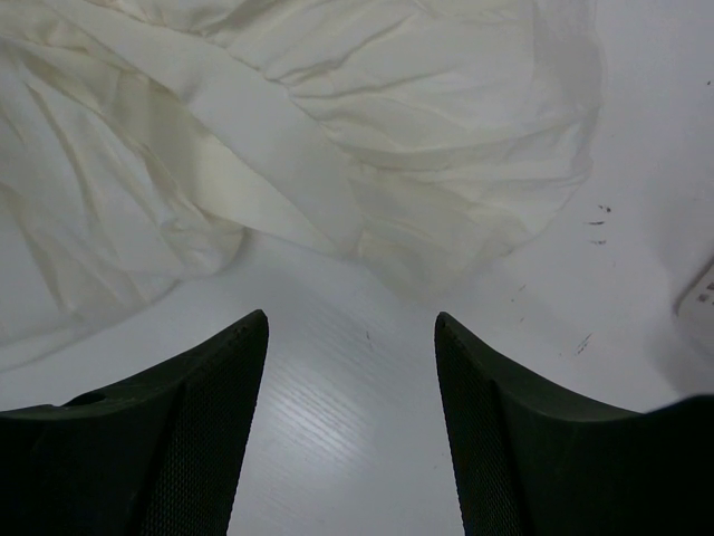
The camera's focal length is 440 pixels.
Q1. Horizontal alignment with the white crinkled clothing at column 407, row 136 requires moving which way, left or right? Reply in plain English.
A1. To center on the white crinkled clothing at column 407, row 136, the arm must translate right.

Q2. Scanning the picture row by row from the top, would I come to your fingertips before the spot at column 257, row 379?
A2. Yes.

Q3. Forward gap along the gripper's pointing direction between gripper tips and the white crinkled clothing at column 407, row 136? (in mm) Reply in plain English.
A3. Along the gripper's pointing direction, the white crinkled clothing at column 407, row 136 lies ahead of the fingertips by 85 mm.

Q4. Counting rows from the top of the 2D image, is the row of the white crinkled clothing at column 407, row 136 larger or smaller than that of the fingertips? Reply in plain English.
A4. The row number is smaller for the white crinkled clothing at column 407, row 136.

